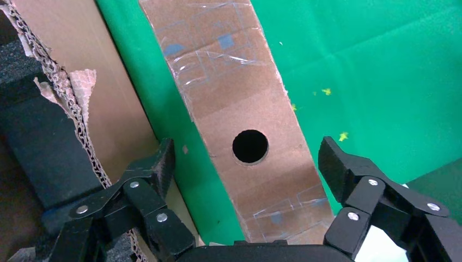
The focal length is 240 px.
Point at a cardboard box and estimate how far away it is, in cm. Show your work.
Pixel: (209, 34)
Opposite edges: (199, 131), (287, 92)
Span in the image = √((287 − 199)² + (131 − 92)²) = 96 px
True span ≈ 4.8 cm
Depth = focal length × true span / span in the image = 240 × 4.8 / 96 = 12.0 cm
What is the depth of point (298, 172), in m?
0.125
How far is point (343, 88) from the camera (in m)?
0.380
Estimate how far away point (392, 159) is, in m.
0.417
